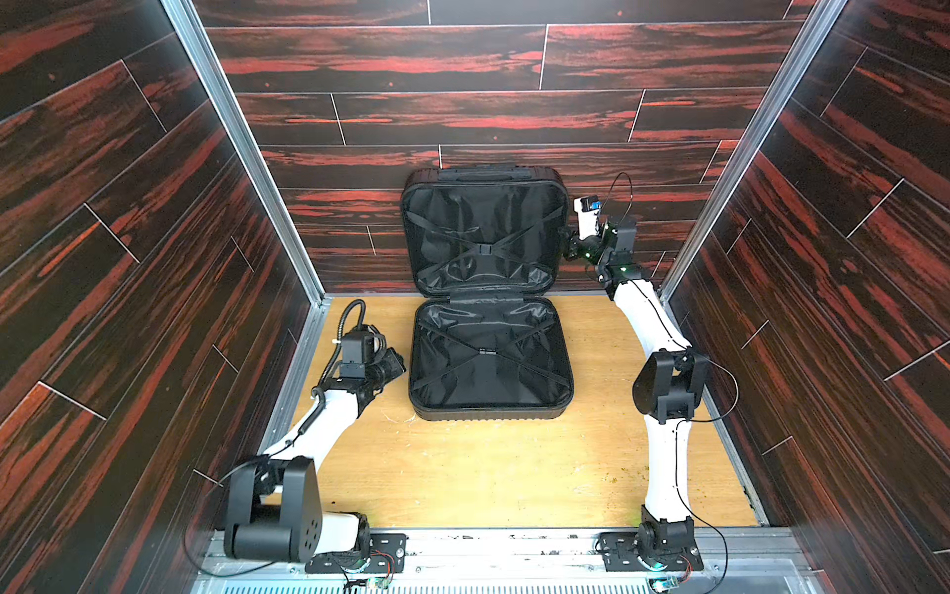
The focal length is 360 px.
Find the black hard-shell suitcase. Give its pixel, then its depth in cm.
(485, 244), 97.8 cm
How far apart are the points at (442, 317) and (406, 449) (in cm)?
39.3
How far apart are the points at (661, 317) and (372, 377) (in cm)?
55.9
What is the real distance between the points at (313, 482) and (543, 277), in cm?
83.7
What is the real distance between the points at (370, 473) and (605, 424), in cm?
59.5
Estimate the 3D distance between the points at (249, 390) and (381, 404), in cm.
32.2
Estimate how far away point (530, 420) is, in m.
0.92
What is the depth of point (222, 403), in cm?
80.9
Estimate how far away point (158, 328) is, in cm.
64.1
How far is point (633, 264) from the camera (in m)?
0.78
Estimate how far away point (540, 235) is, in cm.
105.5
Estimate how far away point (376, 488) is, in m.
0.84
